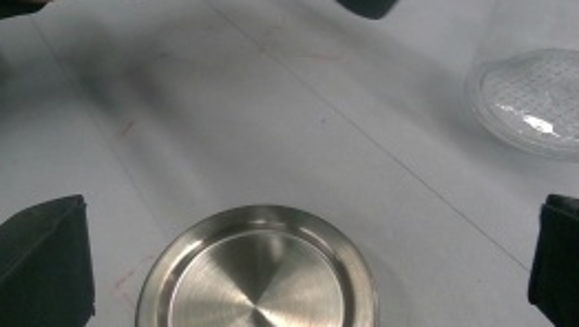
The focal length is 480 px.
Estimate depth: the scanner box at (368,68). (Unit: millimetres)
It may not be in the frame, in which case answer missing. missing
the depth at the spot at (177,264) in millimetres? 149 millimeters
